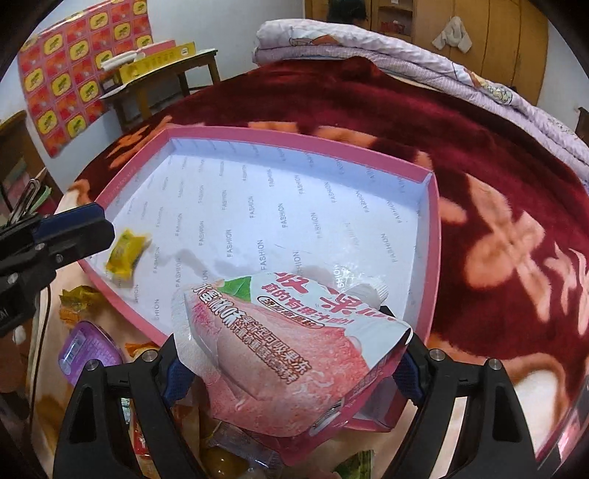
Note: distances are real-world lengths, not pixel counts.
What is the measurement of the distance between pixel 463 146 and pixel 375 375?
0.370 meters

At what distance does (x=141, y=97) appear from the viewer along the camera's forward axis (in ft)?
2.304

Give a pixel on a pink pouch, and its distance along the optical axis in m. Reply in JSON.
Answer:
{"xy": [291, 354], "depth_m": 0.058}

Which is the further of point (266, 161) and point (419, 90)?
point (419, 90)

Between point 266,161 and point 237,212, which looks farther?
point 266,161

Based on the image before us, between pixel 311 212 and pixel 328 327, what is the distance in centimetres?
11.1

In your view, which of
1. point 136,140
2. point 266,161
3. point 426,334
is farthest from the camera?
point 136,140

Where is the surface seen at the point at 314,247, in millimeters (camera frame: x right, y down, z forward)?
(13, 0, 152)

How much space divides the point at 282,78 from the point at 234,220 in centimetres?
47.7

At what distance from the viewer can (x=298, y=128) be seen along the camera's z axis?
207 millimetres

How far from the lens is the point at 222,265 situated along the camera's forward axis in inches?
5.83

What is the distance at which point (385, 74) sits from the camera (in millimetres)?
474

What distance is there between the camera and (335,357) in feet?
0.192

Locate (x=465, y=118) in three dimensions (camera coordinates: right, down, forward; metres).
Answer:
(0.389, -0.297, 0.343)

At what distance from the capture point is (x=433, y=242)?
124 mm

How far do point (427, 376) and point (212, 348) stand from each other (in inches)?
3.04

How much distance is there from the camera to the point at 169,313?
0.132 metres

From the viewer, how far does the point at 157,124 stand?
1.027ft
